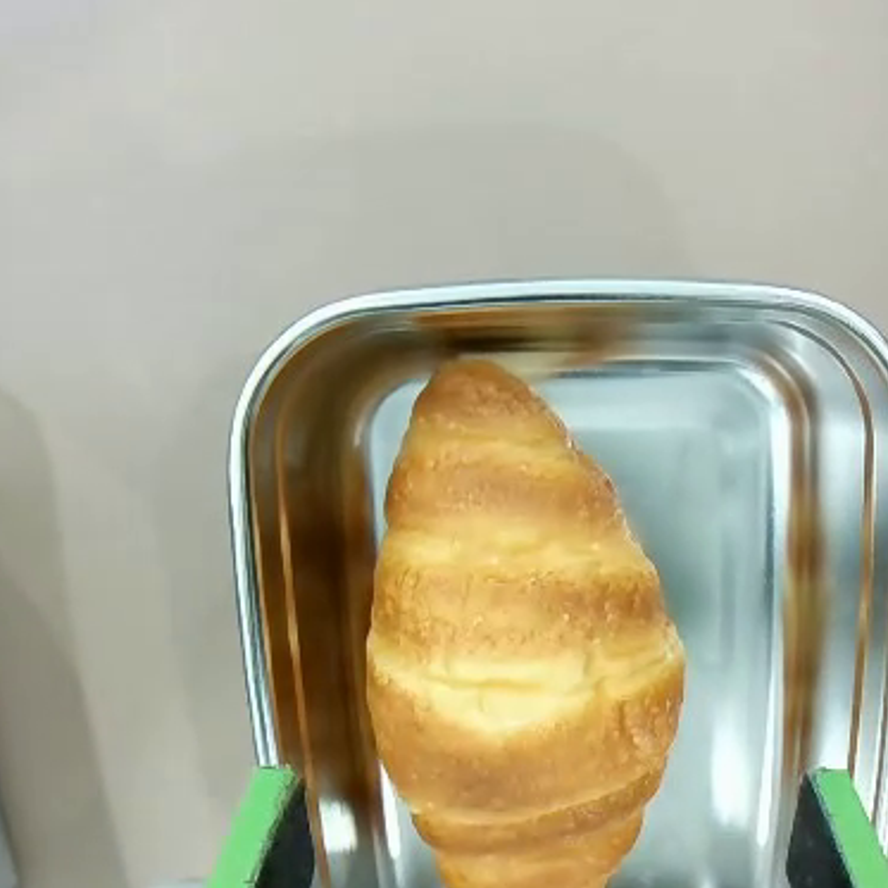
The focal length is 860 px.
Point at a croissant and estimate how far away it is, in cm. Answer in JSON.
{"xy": [520, 648], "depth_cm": 16.2}
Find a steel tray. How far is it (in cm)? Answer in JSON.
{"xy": [855, 436], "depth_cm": 16.8}
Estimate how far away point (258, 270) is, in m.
0.196
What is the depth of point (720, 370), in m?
0.193
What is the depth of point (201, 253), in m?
0.195
